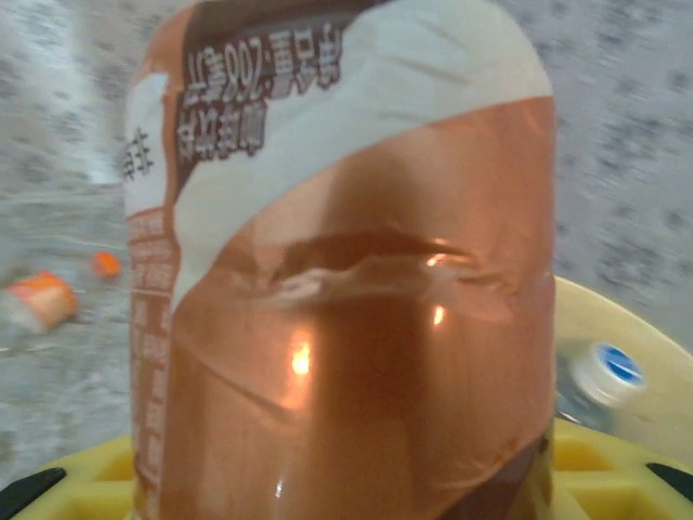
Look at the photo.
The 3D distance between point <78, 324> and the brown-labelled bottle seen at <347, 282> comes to 0.536 meters.
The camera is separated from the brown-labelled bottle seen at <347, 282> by 0.055 meters.
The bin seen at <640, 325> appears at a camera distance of 0.257 meters.
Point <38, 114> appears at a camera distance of 0.538 meters.
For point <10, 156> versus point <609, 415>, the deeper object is point <10, 156>.
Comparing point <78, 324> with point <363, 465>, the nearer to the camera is point <363, 465>.
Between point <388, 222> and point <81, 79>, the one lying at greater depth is point <81, 79>.
